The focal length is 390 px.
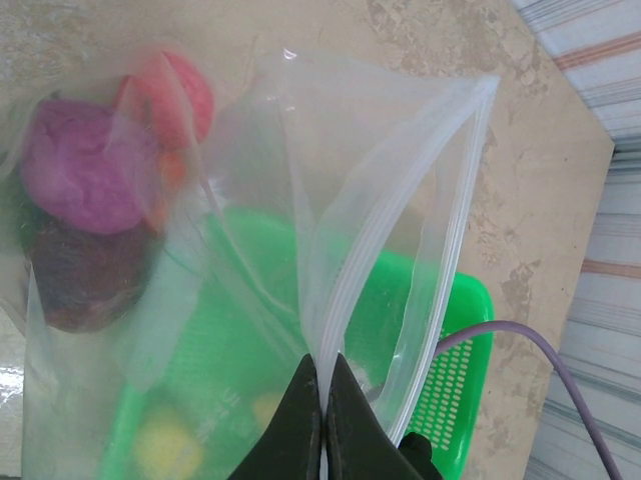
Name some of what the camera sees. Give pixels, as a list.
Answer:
- zipper [353, 251]
- clear zip-top bag [391, 140]

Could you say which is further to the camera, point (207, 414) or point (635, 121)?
point (635, 121)

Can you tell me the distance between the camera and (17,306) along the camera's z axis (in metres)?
0.278

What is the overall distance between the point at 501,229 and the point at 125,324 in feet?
1.752

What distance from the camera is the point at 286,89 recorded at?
0.384m

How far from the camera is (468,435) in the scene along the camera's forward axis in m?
0.435

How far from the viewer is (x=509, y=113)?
58.8cm

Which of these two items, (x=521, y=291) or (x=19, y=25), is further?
(x=521, y=291)

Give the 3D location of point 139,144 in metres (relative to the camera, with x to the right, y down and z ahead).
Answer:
(-0.132, -0.070, 0.291)

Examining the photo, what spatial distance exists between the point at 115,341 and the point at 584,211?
2.679ft

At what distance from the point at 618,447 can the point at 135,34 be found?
3.017ft

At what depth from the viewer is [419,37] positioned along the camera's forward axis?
0.477 m

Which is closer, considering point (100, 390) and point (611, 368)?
point (100, 390)

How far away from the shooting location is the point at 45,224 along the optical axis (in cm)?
25.7

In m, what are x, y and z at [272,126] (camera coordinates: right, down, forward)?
(-0.042, -0.108, 0.379)

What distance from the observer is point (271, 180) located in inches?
14.96

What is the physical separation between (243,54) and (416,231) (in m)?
0.280

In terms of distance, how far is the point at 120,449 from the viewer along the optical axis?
0.942 ft
